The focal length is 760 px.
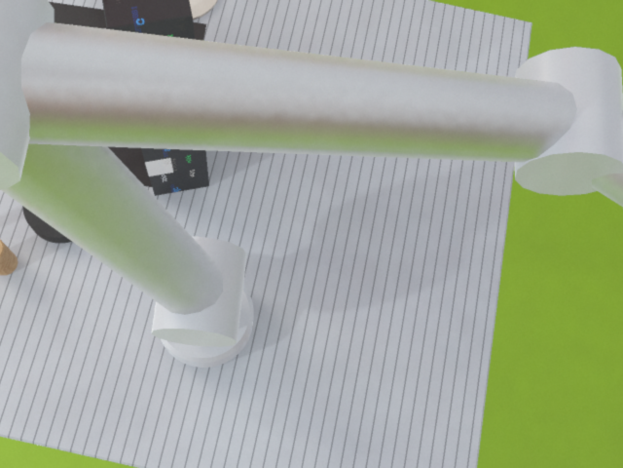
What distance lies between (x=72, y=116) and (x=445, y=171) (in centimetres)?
56.1

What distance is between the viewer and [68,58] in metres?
0.328

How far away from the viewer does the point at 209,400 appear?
73.4cm

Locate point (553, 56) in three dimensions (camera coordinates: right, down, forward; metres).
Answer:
(0.166, -0.122, 0.526)

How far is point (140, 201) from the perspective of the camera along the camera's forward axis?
462 millimetres

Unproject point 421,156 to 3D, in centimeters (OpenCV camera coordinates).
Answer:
(6.8, -4.7, 46.7)

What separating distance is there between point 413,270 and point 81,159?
472 mm

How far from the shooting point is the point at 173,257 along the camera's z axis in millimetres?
524

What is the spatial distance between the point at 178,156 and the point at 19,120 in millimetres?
403

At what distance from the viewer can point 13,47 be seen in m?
0.313

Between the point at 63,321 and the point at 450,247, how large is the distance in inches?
15.88

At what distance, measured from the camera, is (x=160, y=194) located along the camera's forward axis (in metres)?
0.795

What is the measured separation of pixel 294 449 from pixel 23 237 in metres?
0.347

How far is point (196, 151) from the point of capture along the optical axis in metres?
0.718

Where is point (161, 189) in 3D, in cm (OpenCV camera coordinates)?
(-15.6, -4.6, 78.3)

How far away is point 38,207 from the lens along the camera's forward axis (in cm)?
39.7

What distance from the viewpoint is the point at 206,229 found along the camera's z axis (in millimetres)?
790
